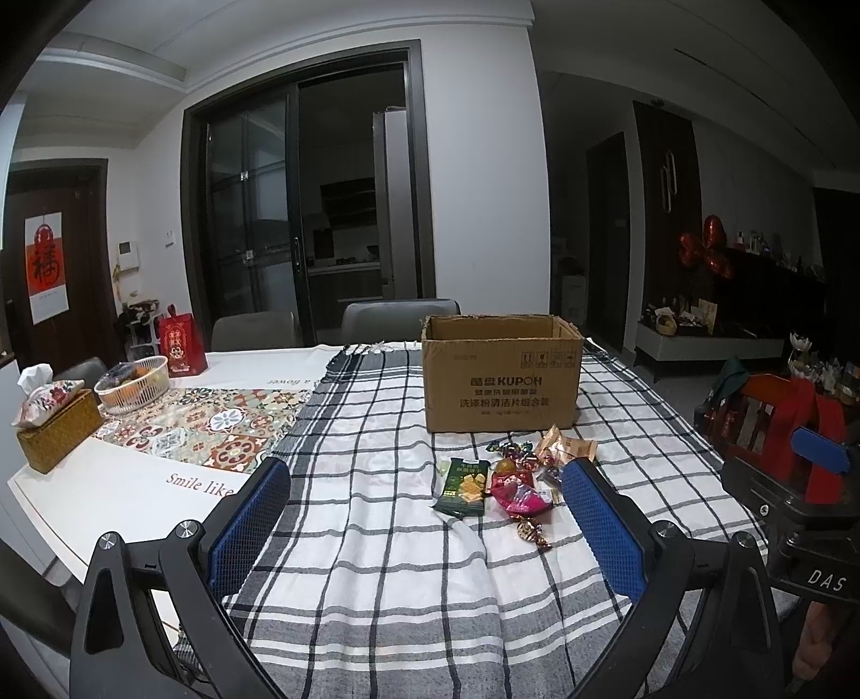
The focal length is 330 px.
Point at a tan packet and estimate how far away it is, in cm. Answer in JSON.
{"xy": [570, 447], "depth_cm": 39.8}
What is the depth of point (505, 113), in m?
1.279
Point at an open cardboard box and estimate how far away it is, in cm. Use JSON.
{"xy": [502, 371], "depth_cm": 45.7}
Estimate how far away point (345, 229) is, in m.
3.690
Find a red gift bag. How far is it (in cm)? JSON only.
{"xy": [181, 344], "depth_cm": 78.6}
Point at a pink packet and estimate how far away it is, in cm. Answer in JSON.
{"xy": [518, 498], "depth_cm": 32.3}
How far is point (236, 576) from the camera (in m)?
0.063
